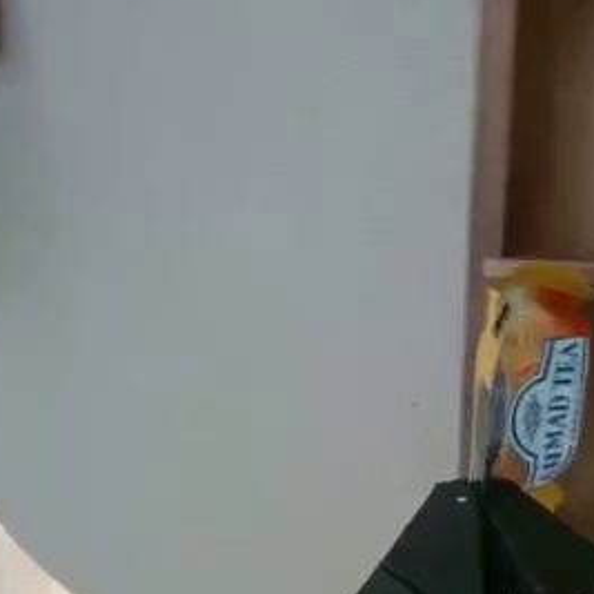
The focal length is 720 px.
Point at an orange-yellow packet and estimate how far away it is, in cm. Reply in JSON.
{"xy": [535, 343], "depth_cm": 10.7}
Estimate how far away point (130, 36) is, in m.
0.253
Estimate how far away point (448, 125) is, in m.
0.205
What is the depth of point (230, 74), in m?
0.236
